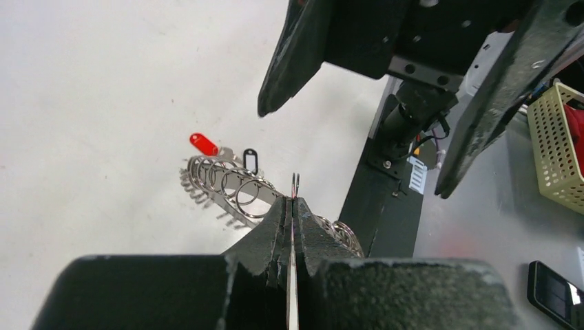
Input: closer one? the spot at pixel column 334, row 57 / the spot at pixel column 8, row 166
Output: spot at pixel column 334, row 57
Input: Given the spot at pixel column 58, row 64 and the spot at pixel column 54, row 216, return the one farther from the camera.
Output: spot at pixel column 58, row 64
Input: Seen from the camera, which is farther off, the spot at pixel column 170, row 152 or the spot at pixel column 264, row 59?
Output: spot at pixel column 264, row 59
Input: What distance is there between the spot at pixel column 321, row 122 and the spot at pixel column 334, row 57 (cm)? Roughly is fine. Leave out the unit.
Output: 34
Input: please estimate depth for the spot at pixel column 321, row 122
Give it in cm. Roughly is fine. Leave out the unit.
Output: 51
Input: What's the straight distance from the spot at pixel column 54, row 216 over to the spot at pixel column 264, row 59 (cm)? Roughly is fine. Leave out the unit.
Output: 39
